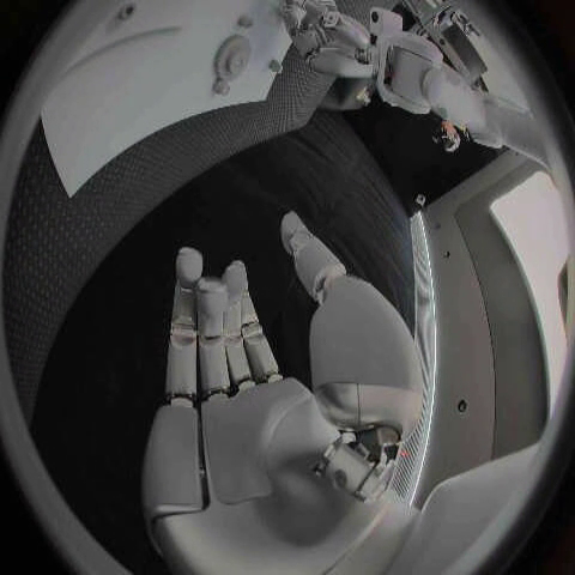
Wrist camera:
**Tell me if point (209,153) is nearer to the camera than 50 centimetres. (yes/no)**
Yes.

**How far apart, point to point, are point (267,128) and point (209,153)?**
About 23 centimetres.

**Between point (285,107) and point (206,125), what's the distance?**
About 30 centimetres.

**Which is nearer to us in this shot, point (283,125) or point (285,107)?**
Point (285,107).

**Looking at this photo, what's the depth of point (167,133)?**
About 15 centimetres.

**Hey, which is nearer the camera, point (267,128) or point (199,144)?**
Point (199,144).

